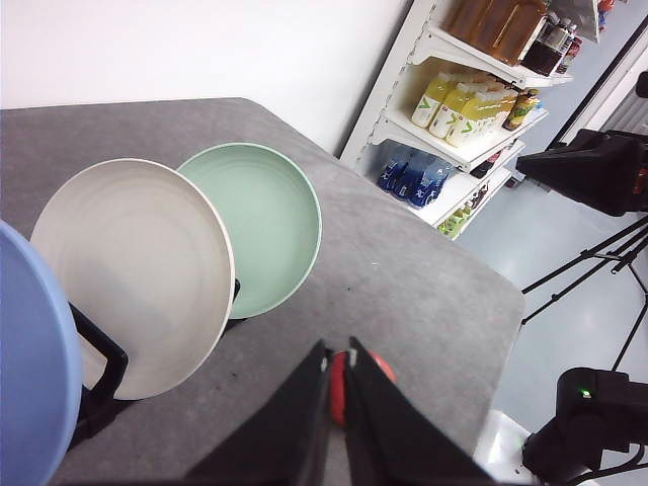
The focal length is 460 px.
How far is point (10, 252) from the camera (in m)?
0.270
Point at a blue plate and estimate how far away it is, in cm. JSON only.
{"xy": [38, 348], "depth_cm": 27.0}
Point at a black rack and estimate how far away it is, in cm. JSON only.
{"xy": [99, 407], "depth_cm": 38.2}
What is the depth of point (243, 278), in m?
0.537
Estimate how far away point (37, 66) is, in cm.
67.1
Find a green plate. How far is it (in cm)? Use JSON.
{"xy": [264, 197], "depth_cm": 55.2}
